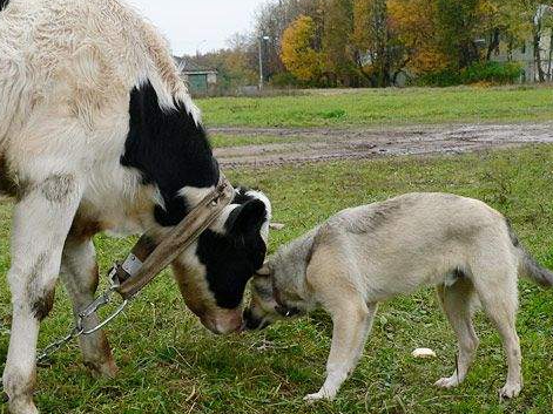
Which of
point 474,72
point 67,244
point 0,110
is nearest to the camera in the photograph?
point 0,110

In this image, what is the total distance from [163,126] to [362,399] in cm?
204

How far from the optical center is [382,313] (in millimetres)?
6718

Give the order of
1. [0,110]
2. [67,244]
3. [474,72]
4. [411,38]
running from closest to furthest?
[0,110]
[67,244]
[411,38]
[474,72]

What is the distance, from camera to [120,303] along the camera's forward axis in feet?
23.0

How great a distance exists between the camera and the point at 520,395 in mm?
5260

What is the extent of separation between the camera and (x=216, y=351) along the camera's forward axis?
5704 mm

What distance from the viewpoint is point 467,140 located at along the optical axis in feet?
63.5

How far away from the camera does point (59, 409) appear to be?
4.91 metres

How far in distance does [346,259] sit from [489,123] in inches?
739

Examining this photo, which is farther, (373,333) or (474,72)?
(474,72)

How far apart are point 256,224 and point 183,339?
1.14 metres

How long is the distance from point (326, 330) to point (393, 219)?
49.2 inches

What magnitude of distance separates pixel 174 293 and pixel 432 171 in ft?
27.2

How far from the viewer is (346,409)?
4.99 m

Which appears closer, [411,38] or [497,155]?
[497,155]

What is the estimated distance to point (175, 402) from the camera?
16.2ft

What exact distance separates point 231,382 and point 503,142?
47.4 feet

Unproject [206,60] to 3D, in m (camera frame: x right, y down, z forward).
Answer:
(-1.87, -3.91, 22.17)

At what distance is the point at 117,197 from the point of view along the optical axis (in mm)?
4875

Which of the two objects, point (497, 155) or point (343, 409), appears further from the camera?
point (497, 155)

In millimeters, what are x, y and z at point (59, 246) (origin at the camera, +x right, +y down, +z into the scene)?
(-1194, 220, 4571)

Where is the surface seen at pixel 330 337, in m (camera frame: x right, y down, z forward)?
(0.40, 0.96, 6.22)
